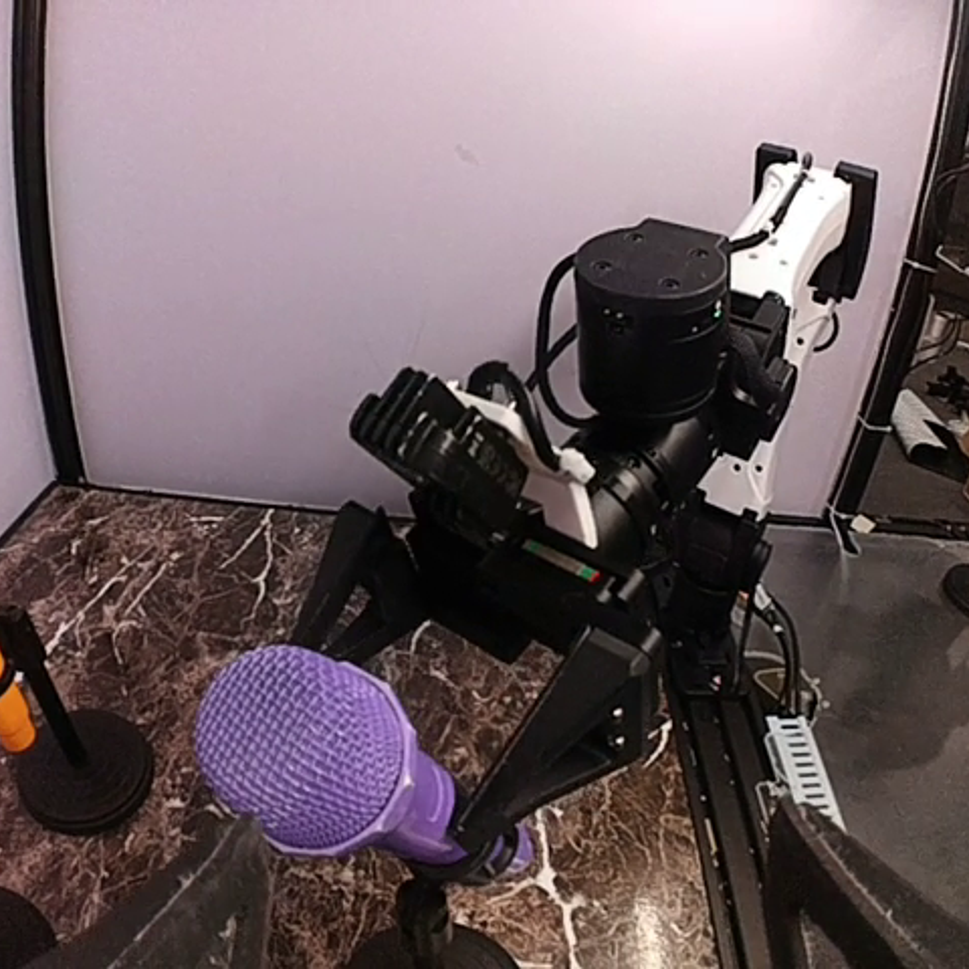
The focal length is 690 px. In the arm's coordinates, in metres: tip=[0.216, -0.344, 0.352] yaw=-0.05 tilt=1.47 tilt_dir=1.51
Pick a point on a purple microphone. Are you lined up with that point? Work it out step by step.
Purple microphone: at (309, 751)
Spot straight below the gripper: below the image
Gap right in the image ≈ -0.041 m
Gap up in the image ≈ 0.036 m
Image right, in the arm's axes = (cos(yaw), sin(yaw)) = (cos(-0.05), sin(-0.05)) = (0.999, -0.050)
Image up, in the arm's axes = (-sin(yaw), cos(yaw)) = (0.050, 0.999)
Move = gap right · image right + gap up · image up = -0.041 · (0.999, -0.050) + 0.036 · (0.050, 0.999) = (-0.039, 0.038) m
Goal = tip + move = (0.216, -0.344) + (-0.039, 0.038) = (0.177, -0.306) m
Length of the move = √((-0.039)² + 0.038²) = 0.054 m
Lined up (within 0.02 m)? 0.054 ≥ 0.02, so no
